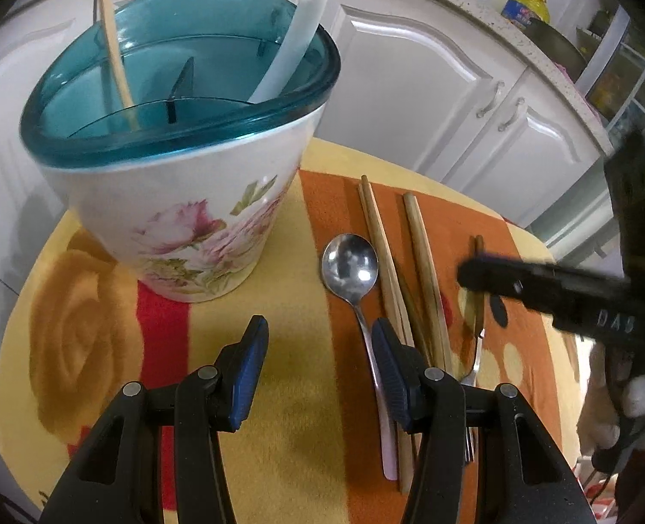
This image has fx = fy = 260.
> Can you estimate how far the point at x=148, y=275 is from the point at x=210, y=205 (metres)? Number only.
0.057
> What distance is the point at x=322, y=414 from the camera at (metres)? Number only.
0.128
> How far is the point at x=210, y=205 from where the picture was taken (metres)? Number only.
0.065
